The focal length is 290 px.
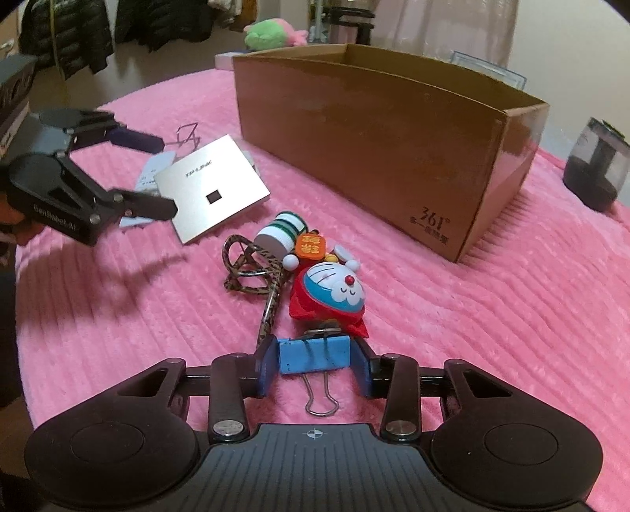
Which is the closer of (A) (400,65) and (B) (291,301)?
(B) (291,301)

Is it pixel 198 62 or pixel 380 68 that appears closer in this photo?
pixel 380 68

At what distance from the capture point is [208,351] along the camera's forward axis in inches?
6.57

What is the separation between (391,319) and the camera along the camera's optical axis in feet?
0.60

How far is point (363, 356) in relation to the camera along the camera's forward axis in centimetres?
10.9

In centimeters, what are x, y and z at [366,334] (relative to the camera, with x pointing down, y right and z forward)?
(3.7, 3.2, 17.1)

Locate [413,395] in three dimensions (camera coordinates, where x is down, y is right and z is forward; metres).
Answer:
(0.033, 0.027, 0.071)

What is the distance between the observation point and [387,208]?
24.1 cm

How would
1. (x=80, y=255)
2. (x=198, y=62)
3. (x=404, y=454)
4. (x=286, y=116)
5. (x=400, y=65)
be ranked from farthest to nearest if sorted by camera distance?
1. (x=198, y=62)
2. (x=400, y=65)
3. (x=286, y=116)
4. (x=80, y=255)
5. (x=404, y=454)

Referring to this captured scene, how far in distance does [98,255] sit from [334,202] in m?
0.22

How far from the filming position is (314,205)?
26.7 cm

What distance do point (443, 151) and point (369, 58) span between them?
1.035 feet

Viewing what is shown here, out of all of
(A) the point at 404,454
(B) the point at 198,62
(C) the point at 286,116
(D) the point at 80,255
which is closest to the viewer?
(A) the point at 404,454

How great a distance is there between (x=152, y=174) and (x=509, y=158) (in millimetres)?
344

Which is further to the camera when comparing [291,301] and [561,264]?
[561,264]

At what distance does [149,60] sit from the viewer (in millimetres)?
1110

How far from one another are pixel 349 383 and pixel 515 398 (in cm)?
9.9

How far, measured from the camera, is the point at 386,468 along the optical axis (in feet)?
0.15

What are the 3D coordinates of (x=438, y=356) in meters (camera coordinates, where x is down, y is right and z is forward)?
(0.050, 0.075, 0.162)

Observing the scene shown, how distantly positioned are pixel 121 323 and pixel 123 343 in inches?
0.64

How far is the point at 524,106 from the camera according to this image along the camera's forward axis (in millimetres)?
237

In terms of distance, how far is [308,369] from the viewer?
145 mm

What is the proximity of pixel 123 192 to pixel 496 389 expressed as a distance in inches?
8.37
